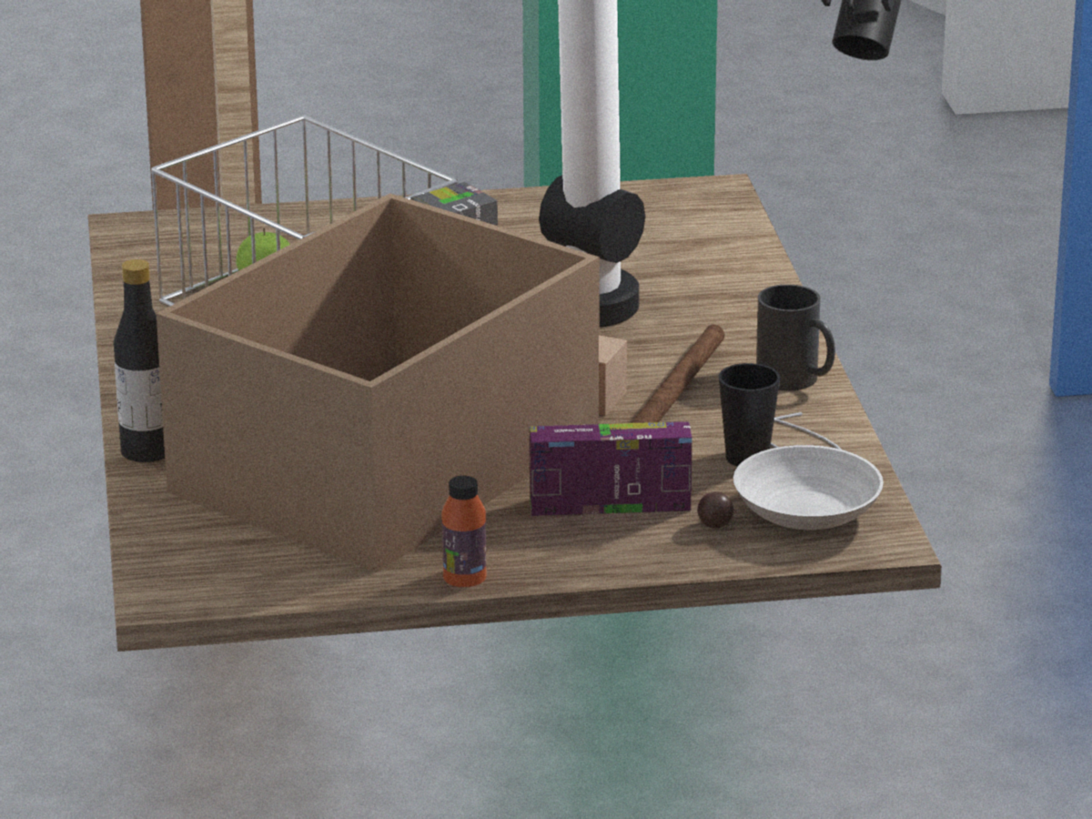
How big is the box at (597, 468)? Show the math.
Actual size ≈ 17.5 cm
Endpoints: (530, 471), (691, 466)
Apparent size = √((691 - 530)² + (471 - 466)²) = 161 px
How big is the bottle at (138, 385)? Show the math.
Actual size ≈ 23.7 cm
Endpoints: (130, 259), (143, 461)
Apparent size = √((143 - 130)² + (461 - 259)²) = 202 px
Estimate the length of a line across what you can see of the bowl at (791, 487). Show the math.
Actual size ≈ 15.8 cm
Endpoints: (736, 487), (882, 487)
Apparent size = 882 - 736 = 146 px
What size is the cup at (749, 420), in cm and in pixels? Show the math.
Actual size ≈ 10.6 cm
Endpoints: (749, 363), (749, 457)
Apparent size = 457 - 363 = 94 px
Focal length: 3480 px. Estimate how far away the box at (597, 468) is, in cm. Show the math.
Depth = focal length × actual size / apparent size = 3480 × 17.5 / 161 = 378.3 cm
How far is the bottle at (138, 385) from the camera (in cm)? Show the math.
Depth = focal length × actual size / apparent size = 3480 × 23.7 / 202 = 408.3 cm
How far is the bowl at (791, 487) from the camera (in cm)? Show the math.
Depth = focal length × actual size / apparent size = 3480 × 15.8 / 146 = 376.6 cm
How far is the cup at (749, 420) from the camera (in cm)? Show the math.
Depth = focal length × actual size / apparent size = 3480 × 10.6 / 94 = 392.4 cm
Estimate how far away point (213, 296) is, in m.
3.808
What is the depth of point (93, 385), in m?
5.904
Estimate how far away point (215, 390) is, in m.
3.741
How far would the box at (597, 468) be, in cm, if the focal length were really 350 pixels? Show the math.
Depth = focal length × actual size / apparent size = 350 × 17.5 / 161 = 38.0 cm
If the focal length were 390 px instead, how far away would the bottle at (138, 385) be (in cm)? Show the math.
Depth = focal length × actual size / apparent size = 390 × 23.7 / 202 = 45.8 cm
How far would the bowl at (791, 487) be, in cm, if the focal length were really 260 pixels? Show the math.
Depth = focal length × actual size / apparent size = 260 × 15.8 / 146 = 28.1 cm
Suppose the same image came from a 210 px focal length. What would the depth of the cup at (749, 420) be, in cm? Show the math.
Depth = focal length × actual size / apparent size = 210 × 10.6 / 94 = 23.7 cm
